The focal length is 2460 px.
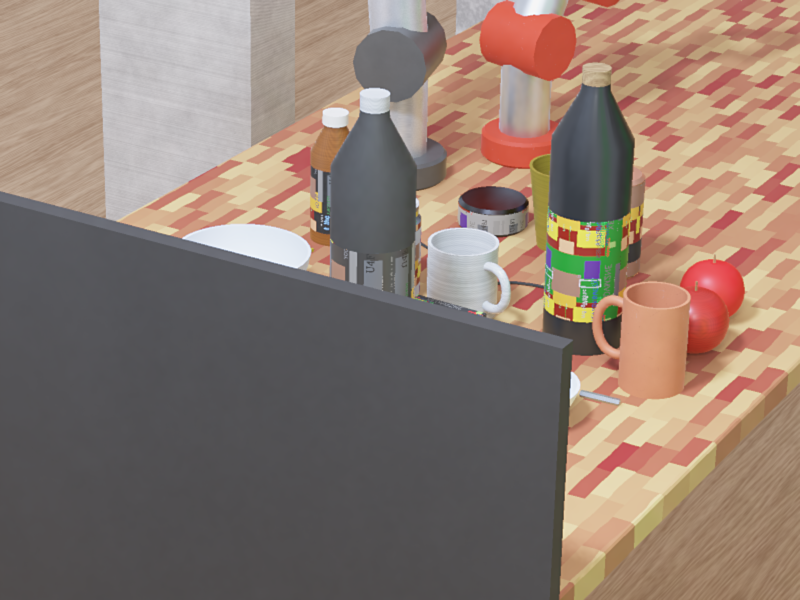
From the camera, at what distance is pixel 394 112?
3.027 m

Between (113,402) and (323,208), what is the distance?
0.615 meters

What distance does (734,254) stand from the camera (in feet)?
9.483

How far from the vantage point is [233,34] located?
4557mm

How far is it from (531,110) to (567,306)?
556 millimetres

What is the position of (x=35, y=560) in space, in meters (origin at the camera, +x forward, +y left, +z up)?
(2.454, 0.364, -0.260)

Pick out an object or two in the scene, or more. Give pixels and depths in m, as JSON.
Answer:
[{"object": "bottle", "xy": [588, 215], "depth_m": 2.567}]

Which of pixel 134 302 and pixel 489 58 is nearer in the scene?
pixel 134 302

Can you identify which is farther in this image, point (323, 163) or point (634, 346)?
point (323, 163)

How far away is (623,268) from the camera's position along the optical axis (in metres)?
2.615

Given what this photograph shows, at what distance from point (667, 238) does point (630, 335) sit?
1.395 ft

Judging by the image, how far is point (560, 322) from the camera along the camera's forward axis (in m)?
2.628

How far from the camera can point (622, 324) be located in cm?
254.1

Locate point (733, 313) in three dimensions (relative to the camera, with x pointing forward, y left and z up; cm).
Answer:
(270.5, -36.7, -1.5)

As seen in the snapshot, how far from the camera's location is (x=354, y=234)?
248.1cm

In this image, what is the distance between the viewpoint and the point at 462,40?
11.763 feet

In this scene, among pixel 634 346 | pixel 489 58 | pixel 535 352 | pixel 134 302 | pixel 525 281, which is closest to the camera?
pixel 535 352

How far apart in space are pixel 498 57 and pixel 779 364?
2.189 ft
